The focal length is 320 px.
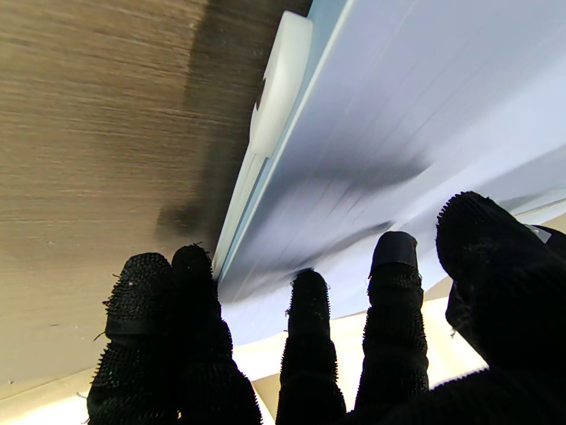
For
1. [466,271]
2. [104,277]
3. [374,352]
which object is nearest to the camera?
[466,271]

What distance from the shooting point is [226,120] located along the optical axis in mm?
94

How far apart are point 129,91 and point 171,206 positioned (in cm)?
5.4

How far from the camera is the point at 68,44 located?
0.221 ft

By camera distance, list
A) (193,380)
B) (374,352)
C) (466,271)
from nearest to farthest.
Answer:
(466,271) → (193,380) → (374,352)

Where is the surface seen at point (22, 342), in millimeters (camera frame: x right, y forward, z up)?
(-178, 228, -89)

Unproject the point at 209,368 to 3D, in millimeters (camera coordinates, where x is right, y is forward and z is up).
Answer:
(-21, 94, -45)

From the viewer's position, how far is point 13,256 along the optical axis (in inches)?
5.18

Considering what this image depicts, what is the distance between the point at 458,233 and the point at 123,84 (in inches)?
3.43

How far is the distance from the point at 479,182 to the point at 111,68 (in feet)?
0.455

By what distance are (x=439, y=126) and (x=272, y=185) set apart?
5.3 centimetres

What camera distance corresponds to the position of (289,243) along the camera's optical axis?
12.8 centimetres

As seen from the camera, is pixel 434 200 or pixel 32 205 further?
pixel 434 200

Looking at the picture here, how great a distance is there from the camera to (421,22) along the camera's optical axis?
6.4cm

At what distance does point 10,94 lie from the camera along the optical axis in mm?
74

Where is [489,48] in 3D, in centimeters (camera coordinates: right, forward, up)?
(5.0, 7.5, 4.0)

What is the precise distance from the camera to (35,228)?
0.119 m

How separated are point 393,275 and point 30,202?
13.0 cm

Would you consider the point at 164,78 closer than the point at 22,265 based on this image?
Yes

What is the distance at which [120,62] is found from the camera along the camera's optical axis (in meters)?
0.073

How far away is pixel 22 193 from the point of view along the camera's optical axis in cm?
10.2

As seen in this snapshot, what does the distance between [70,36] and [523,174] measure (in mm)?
177

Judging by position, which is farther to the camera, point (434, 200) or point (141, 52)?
point (434, 200)
